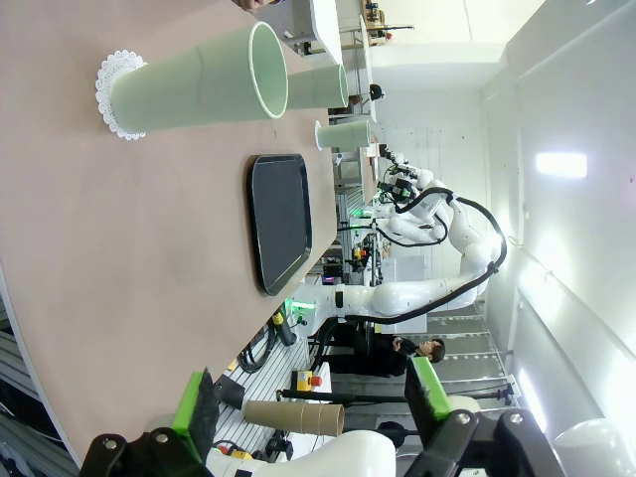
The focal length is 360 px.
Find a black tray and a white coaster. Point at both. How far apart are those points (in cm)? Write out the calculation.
Black tray: at (276, 178), depth ≈ 68.6 cm
White coaster: at (124, 62), depth ≈ 29.2 cm
Difference in the image plane ≈ 12.6 cm
Depth difference = 68.6 - 29.2 = 39.4 cm
Distance = √(difference in the image plane² + depth difference²) = √(12.6² + 39.4²) = 41.4 cm
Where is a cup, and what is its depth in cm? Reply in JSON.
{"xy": [231, 79], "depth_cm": 25.1}
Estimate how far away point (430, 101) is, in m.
4.188
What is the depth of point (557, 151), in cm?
273.4
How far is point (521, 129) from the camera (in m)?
3.453
